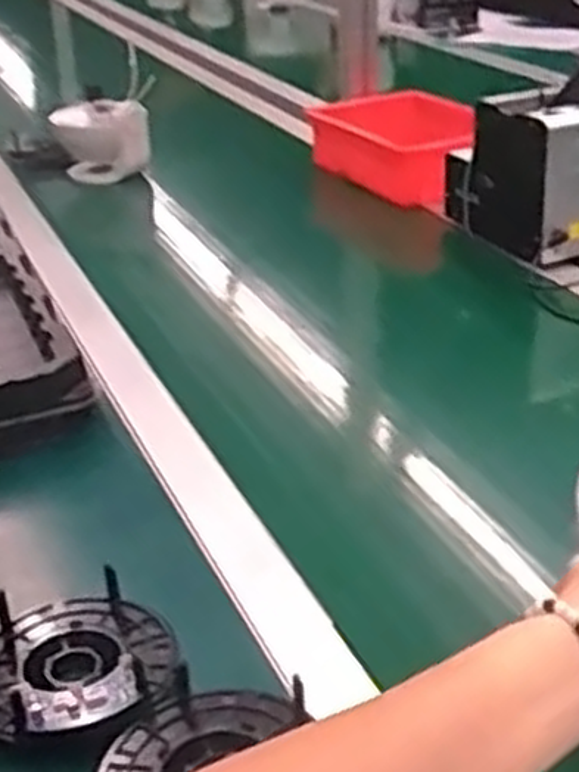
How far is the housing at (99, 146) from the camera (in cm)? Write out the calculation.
Edges: (49, 127), (150, 127)
Actual size: about 12.1 cm
Size in the image = 150 - 49 = 101 px
Focal length: about 1060 px
Distance = focal length * actual size / size in the image = 1060 * 12.1 / 101 = 127.0 cm
